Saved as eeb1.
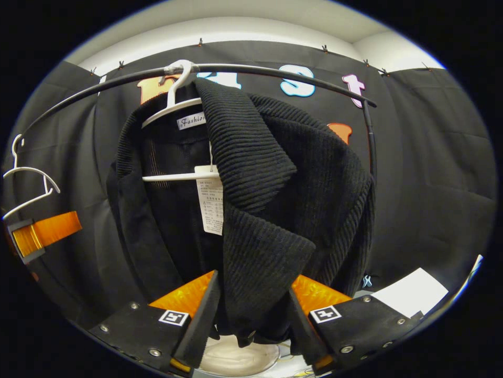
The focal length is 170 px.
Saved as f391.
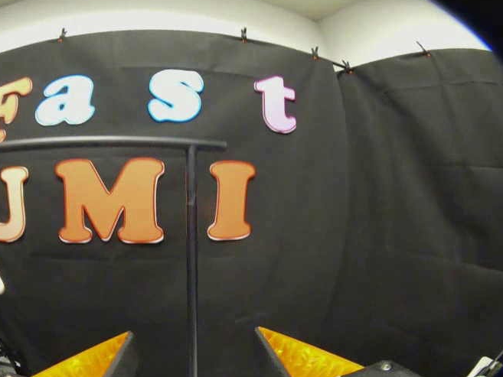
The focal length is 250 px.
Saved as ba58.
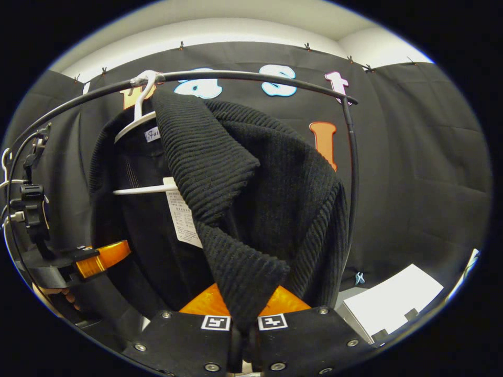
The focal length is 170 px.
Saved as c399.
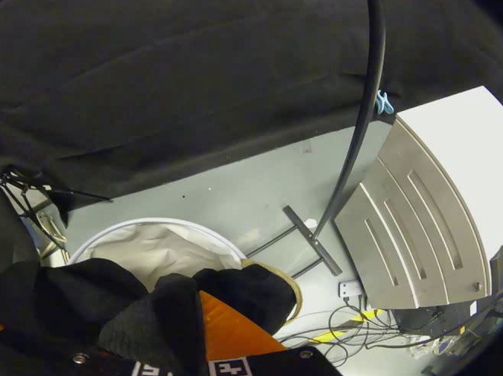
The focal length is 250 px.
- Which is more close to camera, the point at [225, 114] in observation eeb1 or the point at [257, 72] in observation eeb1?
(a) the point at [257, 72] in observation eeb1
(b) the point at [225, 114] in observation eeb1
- b
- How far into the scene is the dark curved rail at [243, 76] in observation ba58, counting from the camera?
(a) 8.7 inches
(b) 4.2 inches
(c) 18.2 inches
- a
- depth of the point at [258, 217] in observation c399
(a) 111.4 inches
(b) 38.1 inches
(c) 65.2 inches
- b
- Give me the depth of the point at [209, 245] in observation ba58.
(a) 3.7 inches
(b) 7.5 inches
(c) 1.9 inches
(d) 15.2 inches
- a
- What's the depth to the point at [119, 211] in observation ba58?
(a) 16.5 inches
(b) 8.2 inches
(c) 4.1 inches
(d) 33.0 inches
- b
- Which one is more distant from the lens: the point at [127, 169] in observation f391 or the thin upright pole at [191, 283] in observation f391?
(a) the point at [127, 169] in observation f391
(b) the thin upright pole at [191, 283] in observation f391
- a
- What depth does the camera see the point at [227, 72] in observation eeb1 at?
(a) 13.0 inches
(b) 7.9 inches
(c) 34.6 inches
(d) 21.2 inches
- b
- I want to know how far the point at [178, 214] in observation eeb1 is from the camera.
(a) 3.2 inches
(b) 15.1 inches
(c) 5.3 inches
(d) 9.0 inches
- d
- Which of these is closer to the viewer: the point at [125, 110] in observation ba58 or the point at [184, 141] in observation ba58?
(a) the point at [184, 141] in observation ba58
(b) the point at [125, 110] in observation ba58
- a
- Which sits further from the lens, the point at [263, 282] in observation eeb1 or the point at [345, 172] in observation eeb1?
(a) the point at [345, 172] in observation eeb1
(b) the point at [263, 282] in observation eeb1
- a
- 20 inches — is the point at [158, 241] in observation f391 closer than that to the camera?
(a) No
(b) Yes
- a
